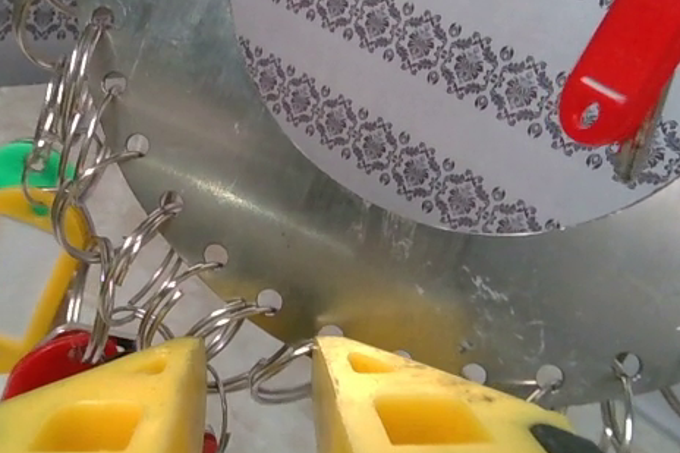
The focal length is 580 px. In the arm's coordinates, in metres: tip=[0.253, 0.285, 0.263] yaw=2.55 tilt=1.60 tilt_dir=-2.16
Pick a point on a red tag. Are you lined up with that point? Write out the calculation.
Red tag: at (41, 356)
Where the gripper would land if it went straight down: below the picture
Gap right in the picture ~ -0.037 m
Gap up in the picture ~ 0.009 m
Picture right, in the arm's axes = (cos(yaw), sin(yaw)) = (cos(2.55), sin(2.55)) = (-0.830, 0.558)
Picture up, in the arm's axes = (-sin(yaw), cos(yaw)) = (-0.558, -0.830)
Move = gap right * picture right + gap up * picture up = -0.037 * (-0.830, 0.558) + 0.009 * (-0.558, -0.830) = (0.026, -0.028) m
New position = tip + move = (0.253, 0.285) + (0.026, -0.028) = (0.279, 0.257) m
Distance to move = sqrt(0.026**2 + (-0.028)**2) = 0.038 m
Lined up (within 0.02 m)? 0.038 >= 0.02, so no
